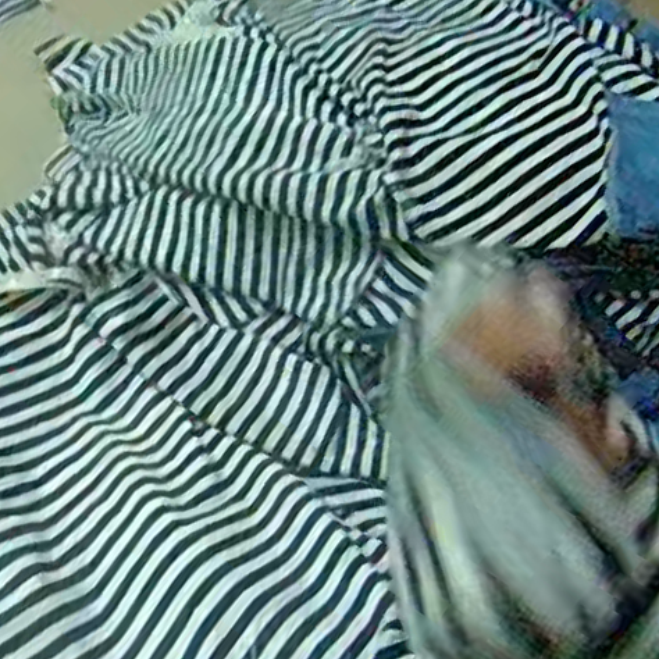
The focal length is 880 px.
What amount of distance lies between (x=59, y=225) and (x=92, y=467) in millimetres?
236

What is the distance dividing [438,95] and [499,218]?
105 millimetres

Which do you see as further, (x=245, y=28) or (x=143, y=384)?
(x=245, y=28)

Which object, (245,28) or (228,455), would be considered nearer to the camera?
(228,455)

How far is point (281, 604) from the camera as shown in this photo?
0.459m

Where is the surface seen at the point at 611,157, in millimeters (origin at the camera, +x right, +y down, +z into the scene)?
(181, -111, 568)

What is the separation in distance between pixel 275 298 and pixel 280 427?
0.106 m

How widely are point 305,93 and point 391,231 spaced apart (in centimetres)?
12.9

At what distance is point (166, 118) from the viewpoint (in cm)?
68.9

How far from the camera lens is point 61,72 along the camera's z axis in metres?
0.832

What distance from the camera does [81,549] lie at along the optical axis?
488 mm

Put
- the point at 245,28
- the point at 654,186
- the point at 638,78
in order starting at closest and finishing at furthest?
1. the point at 654,186
2. the point at 638,78
3. the point at 245,28

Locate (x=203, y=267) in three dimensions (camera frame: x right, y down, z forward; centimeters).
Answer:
(-9.4, -4.6, 65.9)

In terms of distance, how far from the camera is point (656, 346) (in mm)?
626

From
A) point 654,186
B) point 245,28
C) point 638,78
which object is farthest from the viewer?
point 245,28

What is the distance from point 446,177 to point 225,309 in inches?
7.66

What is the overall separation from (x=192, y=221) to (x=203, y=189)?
0.028 metres

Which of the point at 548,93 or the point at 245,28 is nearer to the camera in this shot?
the point at 548,93

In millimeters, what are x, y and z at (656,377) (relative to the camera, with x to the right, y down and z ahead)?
(236, 34, 635)

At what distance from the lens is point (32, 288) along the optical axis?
59.9 centimetres

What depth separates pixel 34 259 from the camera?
0.697 meters

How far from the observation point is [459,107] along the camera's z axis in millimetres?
609

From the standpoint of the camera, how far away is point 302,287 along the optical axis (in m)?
0.634
